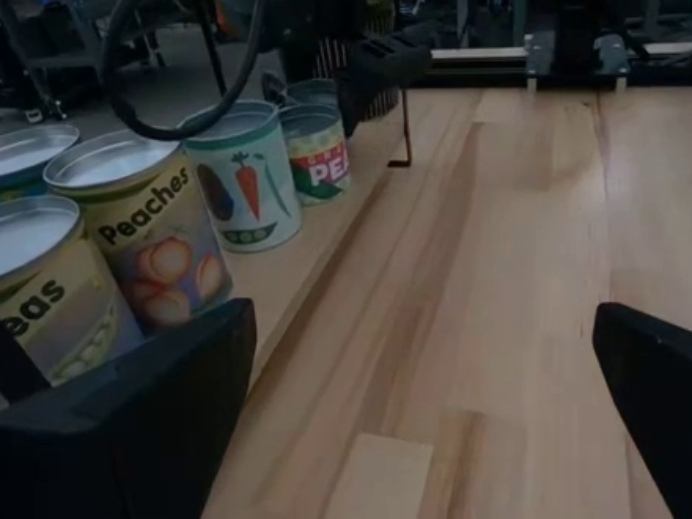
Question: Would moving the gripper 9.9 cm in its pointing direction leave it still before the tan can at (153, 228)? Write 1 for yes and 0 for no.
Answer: 1

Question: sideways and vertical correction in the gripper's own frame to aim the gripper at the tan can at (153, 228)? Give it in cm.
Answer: 12.4 cm to the left, 2.2 cm down

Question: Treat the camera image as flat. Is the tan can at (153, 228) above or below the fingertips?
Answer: above

